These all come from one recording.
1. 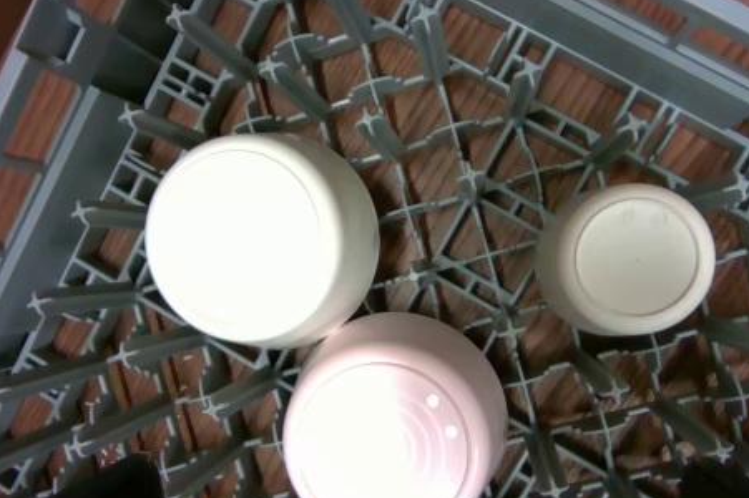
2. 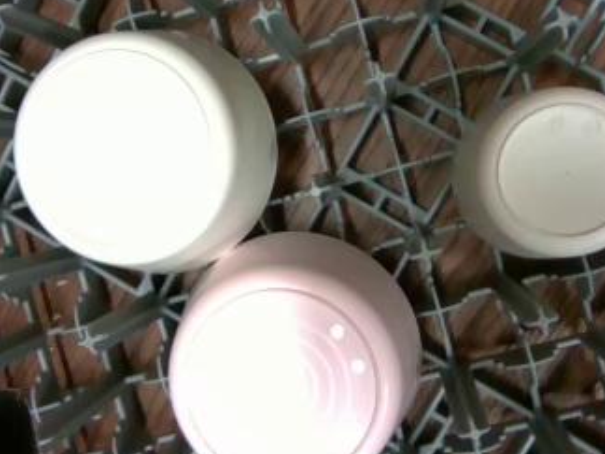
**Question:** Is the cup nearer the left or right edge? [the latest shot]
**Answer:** right

